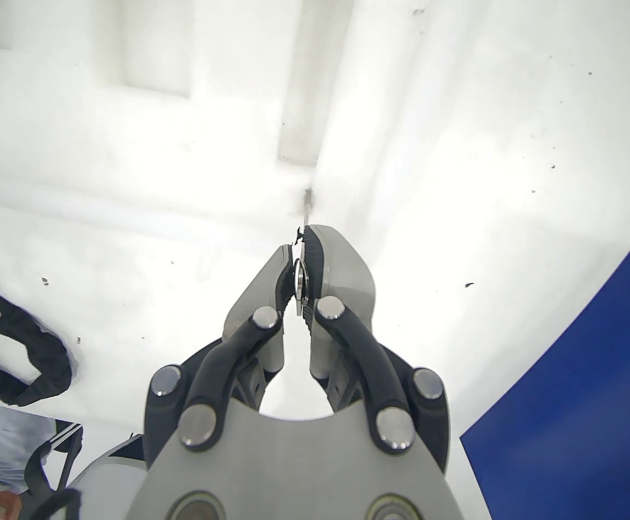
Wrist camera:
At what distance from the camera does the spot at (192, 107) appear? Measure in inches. Estimated at 5.2 in.
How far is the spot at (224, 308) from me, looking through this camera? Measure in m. 0.253 m.
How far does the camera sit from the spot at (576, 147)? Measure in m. Estimated at 0.176 m.
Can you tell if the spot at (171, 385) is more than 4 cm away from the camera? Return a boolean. true
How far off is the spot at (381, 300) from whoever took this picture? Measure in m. Close to 0.250 m.
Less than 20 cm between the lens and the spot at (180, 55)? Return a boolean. true
